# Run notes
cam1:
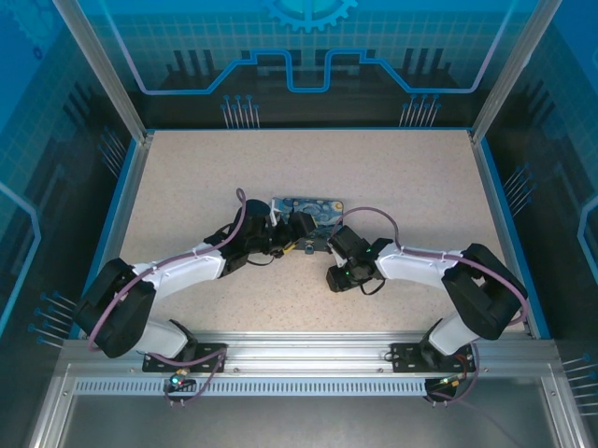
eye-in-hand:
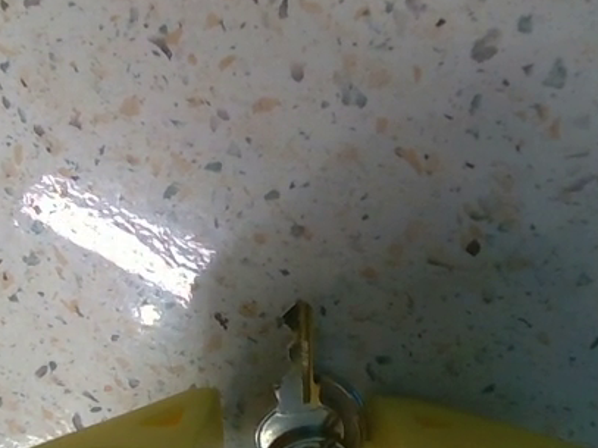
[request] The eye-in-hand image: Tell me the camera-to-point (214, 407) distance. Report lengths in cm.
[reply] 9 cm
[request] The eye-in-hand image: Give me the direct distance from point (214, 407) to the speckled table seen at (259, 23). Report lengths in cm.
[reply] 6 cm
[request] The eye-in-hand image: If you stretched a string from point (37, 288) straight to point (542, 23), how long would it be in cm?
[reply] 9 cm
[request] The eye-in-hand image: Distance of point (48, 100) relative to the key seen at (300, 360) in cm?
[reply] 6 cm
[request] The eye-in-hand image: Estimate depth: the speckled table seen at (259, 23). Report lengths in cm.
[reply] 8 cm
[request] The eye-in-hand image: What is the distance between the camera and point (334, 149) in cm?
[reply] 8 cm
